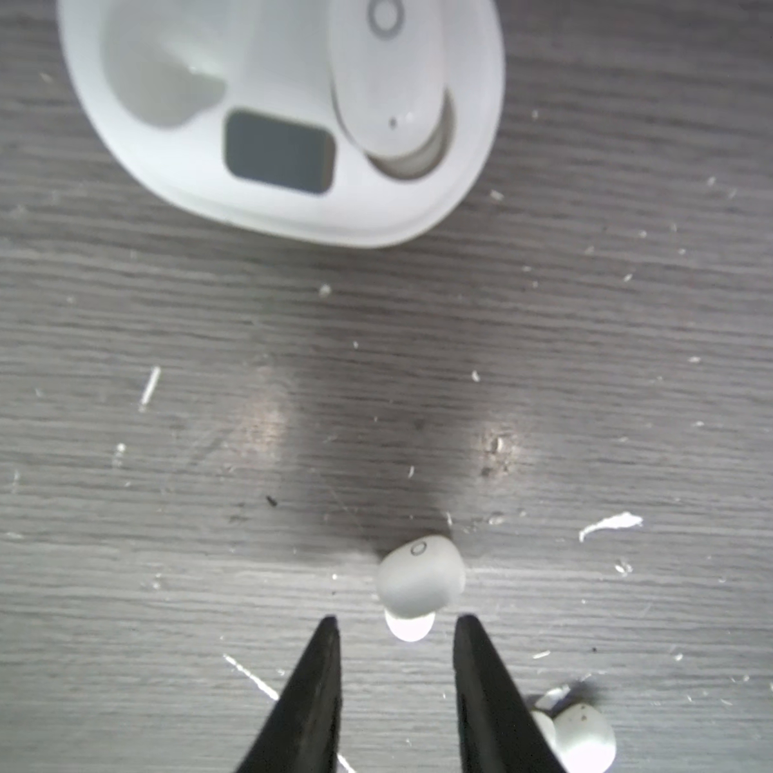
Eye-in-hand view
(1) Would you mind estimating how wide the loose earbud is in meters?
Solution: 0.022 m wide.
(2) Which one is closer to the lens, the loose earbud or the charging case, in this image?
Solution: The charging case.
